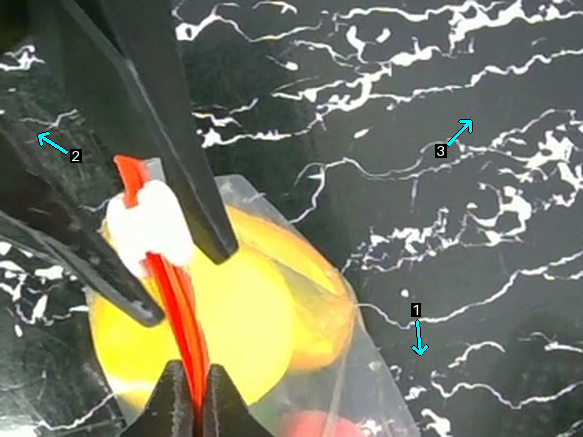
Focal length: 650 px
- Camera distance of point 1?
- 400mm
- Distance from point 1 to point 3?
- 156mm
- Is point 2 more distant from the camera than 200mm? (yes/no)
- yes
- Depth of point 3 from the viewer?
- 450mm
